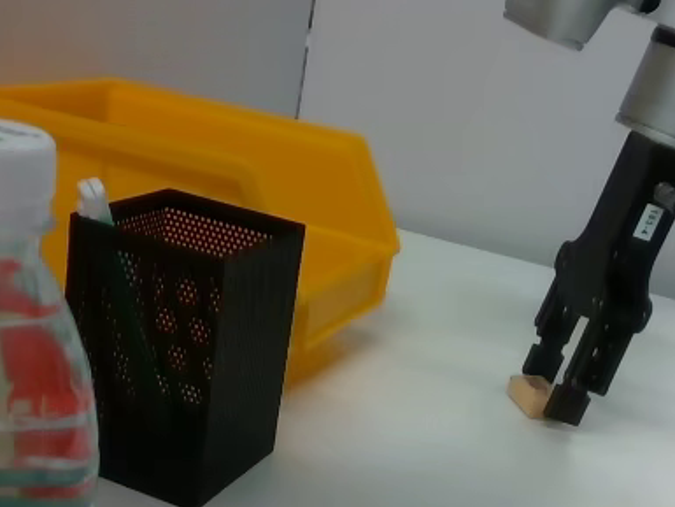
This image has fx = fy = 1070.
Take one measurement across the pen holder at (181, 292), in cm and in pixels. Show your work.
Actual size ≈ 13.3 cm
Opposite edges: (151, 495), (192, 196)
Apparent size = sqrt((192 - 151)^2 + (495 - 196)^2) = 302 px
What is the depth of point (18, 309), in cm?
22.5
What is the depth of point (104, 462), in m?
0.447
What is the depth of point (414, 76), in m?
0.927
